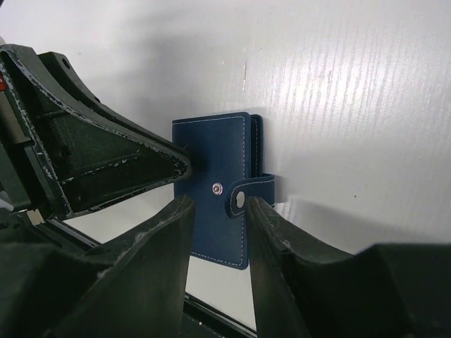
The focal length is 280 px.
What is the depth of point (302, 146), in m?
0.178
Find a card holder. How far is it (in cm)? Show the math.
Position in the image: (223, 144)
Opposite edges: (222, 114), (226, 265)
Apparent span = sqrt((226 - 222)^2 + (265 - 114)^2) = 151 px
Real span: about 10.3 cm
Distance = focal length * real span / apparent span = 280 * 10.3 / 151 = 19.1 cm
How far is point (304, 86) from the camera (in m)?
0.175
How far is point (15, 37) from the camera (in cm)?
38.9
